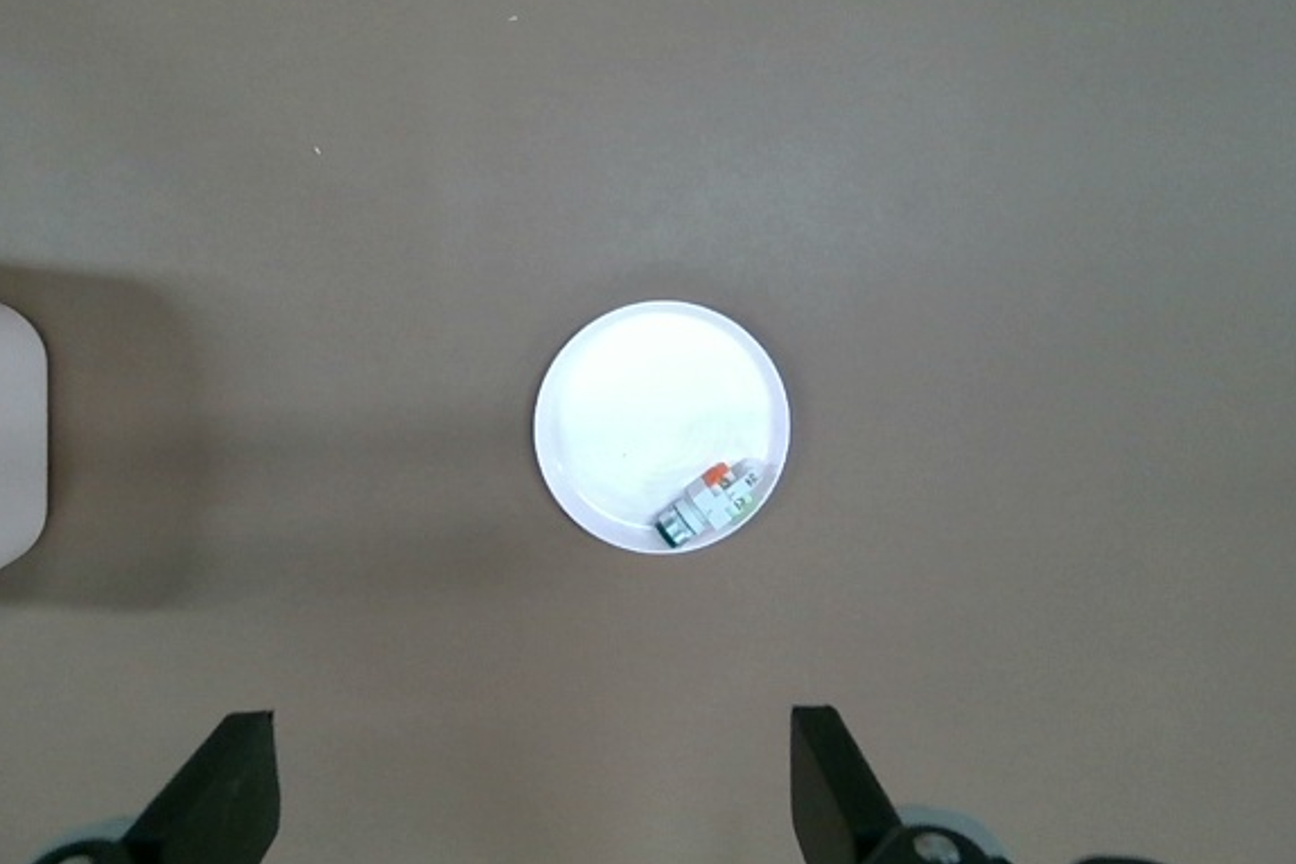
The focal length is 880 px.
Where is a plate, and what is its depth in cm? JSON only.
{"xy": [633, 404], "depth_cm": 63.9}
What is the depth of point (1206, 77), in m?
0.614
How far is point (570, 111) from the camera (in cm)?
62.0
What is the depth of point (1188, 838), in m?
0.685
